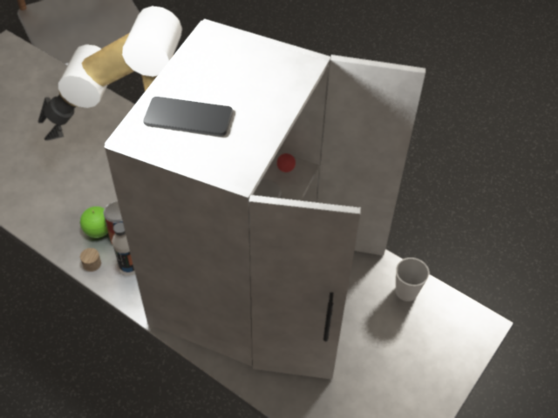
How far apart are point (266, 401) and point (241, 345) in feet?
0.463

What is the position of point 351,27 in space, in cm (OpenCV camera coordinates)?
(35.7, -89.2, 372.5)

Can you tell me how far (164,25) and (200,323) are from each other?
2.154 ft

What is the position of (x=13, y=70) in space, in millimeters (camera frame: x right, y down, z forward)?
(-830, -435, 2373)

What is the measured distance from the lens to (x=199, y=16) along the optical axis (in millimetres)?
3753

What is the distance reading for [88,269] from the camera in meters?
1.912

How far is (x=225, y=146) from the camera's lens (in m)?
1.341

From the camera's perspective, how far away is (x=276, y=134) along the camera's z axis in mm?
1361

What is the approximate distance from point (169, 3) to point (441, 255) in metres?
1.914

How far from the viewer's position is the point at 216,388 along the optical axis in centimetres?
254.9

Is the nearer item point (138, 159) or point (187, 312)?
point (138, 159)

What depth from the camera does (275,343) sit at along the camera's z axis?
164.7 cm

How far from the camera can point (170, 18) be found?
1617 millimetres

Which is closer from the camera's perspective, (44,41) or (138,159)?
(138,159)

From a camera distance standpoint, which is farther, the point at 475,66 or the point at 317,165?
the point at 475,66

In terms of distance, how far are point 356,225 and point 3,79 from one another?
1511mm

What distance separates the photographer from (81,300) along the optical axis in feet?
9.024
